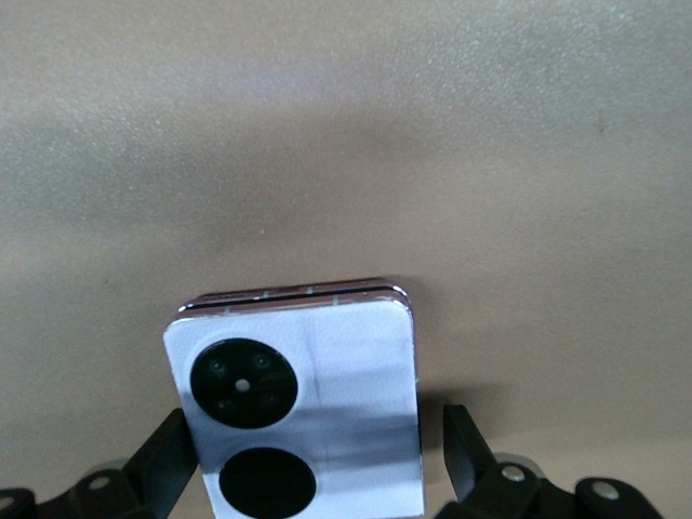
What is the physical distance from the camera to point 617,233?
12.6 centimetres

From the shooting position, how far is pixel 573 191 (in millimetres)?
122

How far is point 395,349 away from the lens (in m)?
0.12

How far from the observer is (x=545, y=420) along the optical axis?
14.9cm

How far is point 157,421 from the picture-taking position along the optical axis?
150 mm

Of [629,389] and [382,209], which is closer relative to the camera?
[382,209]

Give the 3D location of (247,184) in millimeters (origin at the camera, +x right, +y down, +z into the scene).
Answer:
(-30, -22, 122)

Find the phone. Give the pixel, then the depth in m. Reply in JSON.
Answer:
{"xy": [304, 415], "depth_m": 0.128}

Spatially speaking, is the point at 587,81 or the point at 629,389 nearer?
the point at 587,81

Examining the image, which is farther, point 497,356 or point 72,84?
point 497,356

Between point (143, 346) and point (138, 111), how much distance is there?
0.246ft

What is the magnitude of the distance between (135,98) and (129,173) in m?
0.02

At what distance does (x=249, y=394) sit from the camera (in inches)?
4.89

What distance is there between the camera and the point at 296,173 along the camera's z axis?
121mm

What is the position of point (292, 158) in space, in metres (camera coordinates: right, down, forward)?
(-0.016, -0.029, 0.120)

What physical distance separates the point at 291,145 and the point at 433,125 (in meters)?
0.04

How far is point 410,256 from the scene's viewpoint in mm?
129

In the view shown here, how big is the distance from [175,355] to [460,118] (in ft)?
0.35
